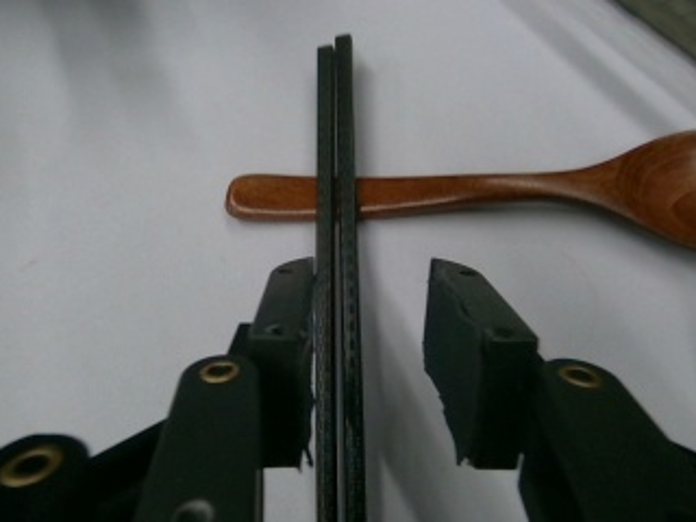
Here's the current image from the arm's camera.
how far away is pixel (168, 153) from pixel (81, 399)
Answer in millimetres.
They're about 93 mm apart.
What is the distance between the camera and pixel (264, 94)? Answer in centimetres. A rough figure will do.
The depth is 19 cm.
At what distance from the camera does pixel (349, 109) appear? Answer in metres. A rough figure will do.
Somewhere near 0.17 m.
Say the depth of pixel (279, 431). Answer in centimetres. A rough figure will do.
It's roughly 8 cm from the lens.
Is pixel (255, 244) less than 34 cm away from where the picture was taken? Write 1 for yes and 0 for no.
1
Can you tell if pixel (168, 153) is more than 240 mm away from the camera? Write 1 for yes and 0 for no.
0
